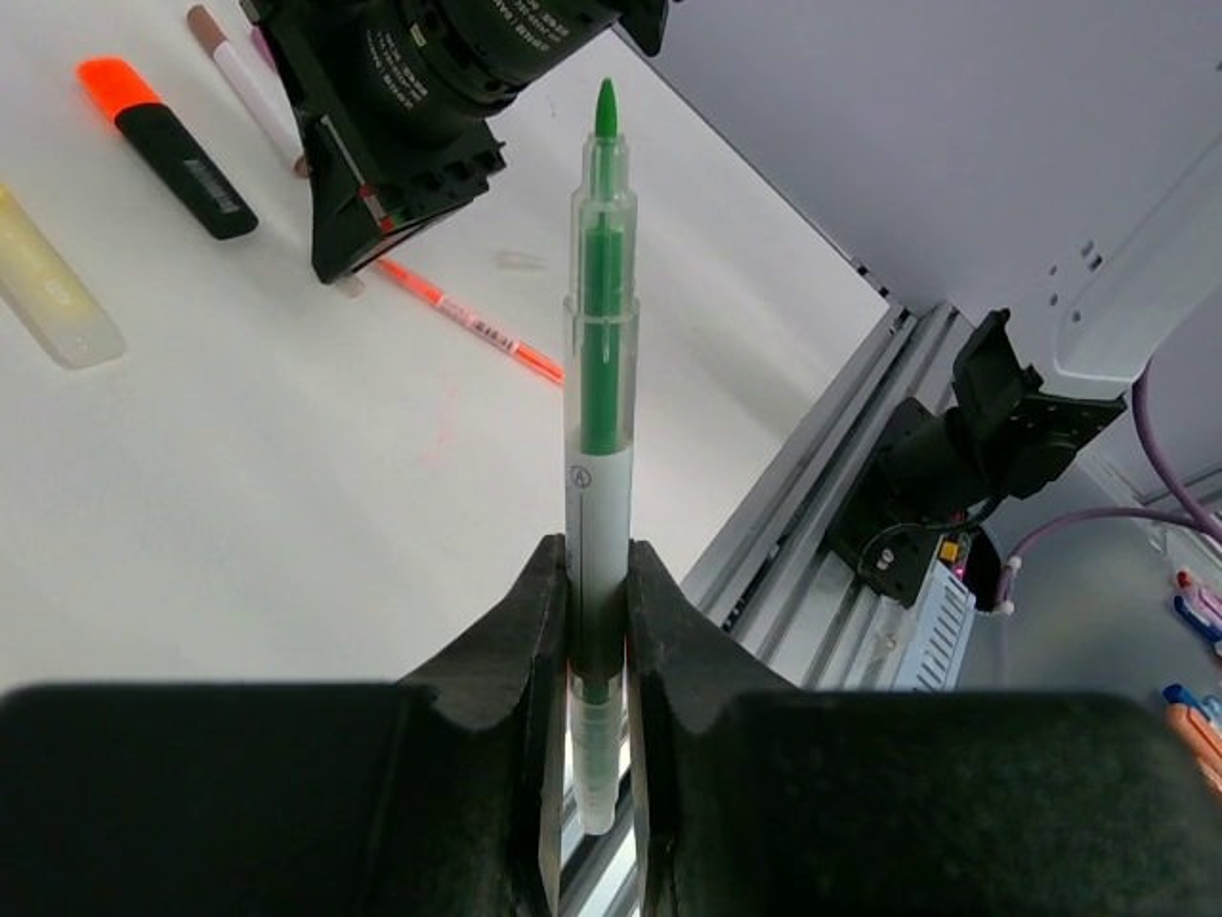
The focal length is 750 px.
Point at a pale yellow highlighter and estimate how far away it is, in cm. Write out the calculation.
Position in the image: (62, 314)
Edge pixels: (13, 307), (65, 265)
Span in the image = sqrt((65 - 13)^2 + (307 - 265)^2) = 67 px
Real span: about 2.5 cm
Depth = focal length * real span / span in the image = 750 * 2.5 / 67 = 28.0 cm
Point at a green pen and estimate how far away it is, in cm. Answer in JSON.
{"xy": [600, 306], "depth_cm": 9.8}
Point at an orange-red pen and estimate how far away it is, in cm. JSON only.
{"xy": [430, 295], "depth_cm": 39.8}
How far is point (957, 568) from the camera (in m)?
0.519
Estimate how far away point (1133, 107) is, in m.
0.595
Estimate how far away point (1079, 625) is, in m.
0.560
